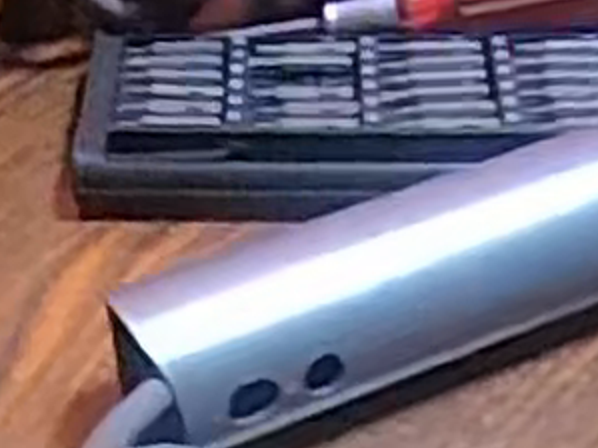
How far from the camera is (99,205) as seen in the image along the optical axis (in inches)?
14.43

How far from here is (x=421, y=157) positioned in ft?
1.217

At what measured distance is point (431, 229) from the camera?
0.318 metres

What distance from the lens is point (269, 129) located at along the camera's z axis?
0.376m

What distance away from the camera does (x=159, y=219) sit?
0.368 meters

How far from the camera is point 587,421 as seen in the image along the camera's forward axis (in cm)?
32.1

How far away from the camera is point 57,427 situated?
0.317 m

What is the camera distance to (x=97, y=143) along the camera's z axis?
369 millimetres

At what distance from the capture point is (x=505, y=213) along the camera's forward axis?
32.3 centimetres

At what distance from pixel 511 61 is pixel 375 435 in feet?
0.424

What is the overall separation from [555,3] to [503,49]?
0.018 metres

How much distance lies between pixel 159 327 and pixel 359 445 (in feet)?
0.170

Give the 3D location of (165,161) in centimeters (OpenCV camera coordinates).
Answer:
(-3.4, -1.6, 36.8)

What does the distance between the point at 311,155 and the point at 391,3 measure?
6.5 cm

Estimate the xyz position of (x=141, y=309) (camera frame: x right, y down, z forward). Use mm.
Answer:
(-32, 17, 296)

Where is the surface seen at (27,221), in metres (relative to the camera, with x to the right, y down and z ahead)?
(-0.069, -0.001, 0.367)
